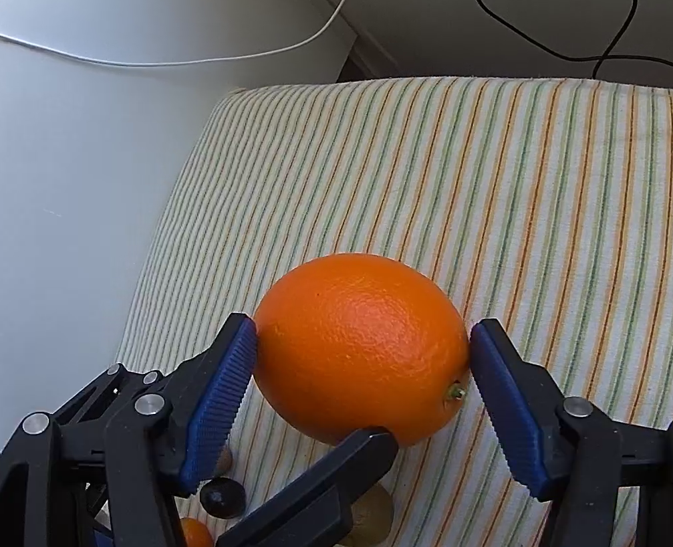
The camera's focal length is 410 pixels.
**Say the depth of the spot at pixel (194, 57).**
293 millimeters

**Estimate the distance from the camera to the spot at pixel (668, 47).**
204 millimeters

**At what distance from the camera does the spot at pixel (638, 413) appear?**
104 millimeters

